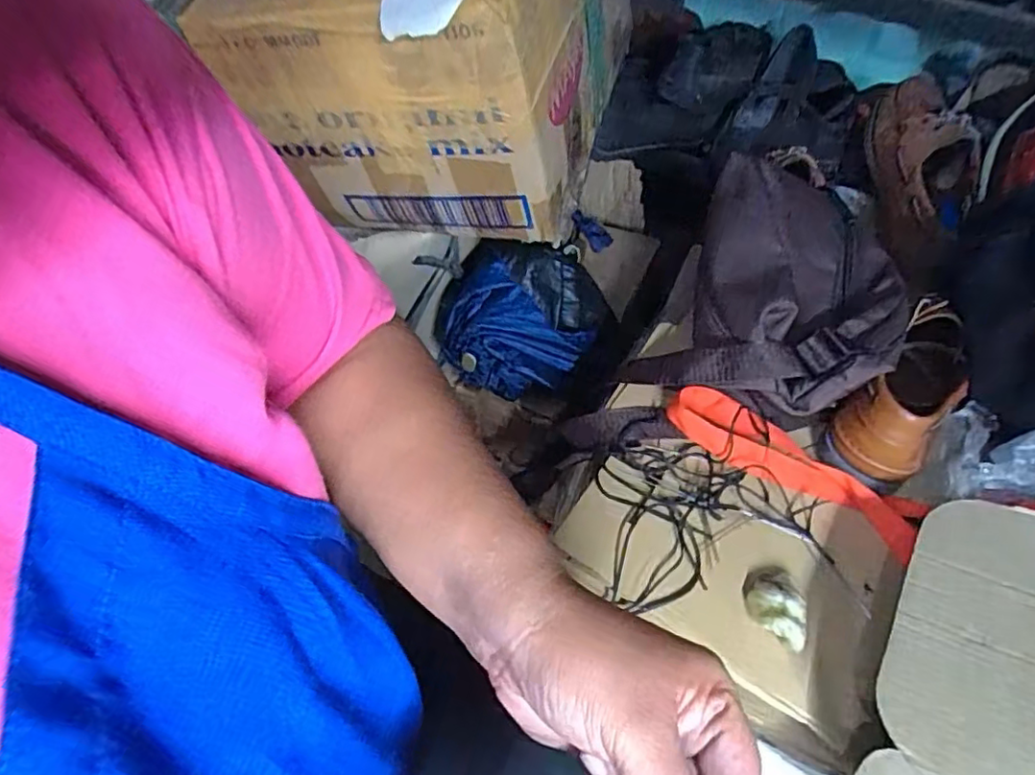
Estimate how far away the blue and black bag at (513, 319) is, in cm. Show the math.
Edge pixels: (434, 320), (614, 319)
Real size ≈ 17.3 cm
Size in the image = √((614 − 434)² + (320 − 319)²) = 180 px
Focal length ≈ 620 px
Depth = focal length × real size ÷ size in the image = 620 × 17.3 ÷ 180 = 59.6 cm
